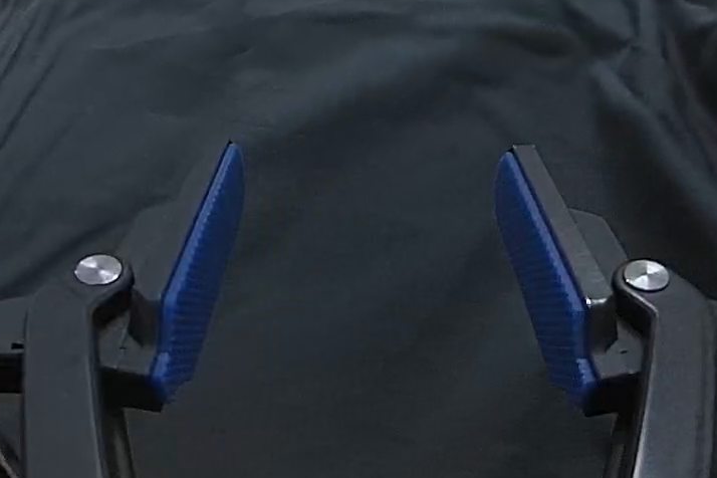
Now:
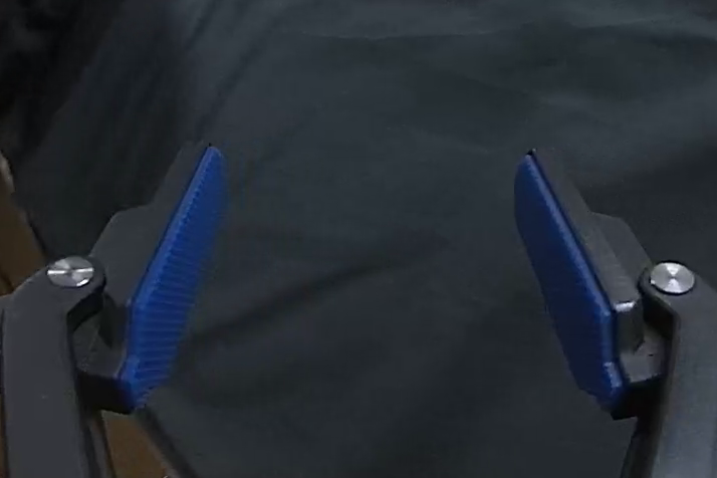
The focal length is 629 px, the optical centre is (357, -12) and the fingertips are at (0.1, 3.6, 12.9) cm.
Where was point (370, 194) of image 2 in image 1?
[111, 165]
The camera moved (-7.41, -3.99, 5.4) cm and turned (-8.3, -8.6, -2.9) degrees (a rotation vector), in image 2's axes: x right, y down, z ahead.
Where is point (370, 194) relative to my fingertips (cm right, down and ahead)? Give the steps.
In image 1: (111, 165)
Lens distortion: too large to triangulate
Depth by eye ~ 21.2 cm
Right of the camera ~ 0.4 cm
Down from the camera ~ 7.2 cm
From the fingertips = (right, down, depth) - fingertips = (0.4, 7.2, 21.2) - (0.1, 3.6, 12.9) = (0.3, 3.6, 8.3) cm
If I closed now, would that point be between the fingertips? no
